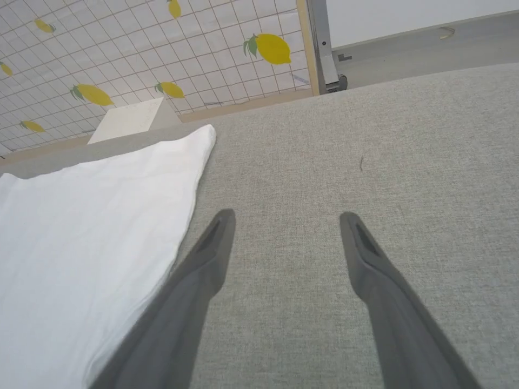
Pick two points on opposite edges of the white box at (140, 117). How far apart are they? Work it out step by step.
Real size ≈ 25.1 cm
Opposite edges: (97, 128), (173, 110)
Size in pixels = √((173 − 97)² + (128 − 110)²) = 78 px
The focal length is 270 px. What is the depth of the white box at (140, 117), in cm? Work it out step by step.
Depth = focal length × real size / size in pixels = 270 × 25.1 / 78 = 86.9 cm
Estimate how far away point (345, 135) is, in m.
0.241
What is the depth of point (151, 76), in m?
0.799
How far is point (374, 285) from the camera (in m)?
0.081
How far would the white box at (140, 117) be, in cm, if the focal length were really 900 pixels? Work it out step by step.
Depth = focal length × real size / size in pixels = 900 × 25.1 / 78 = 289.6 cm
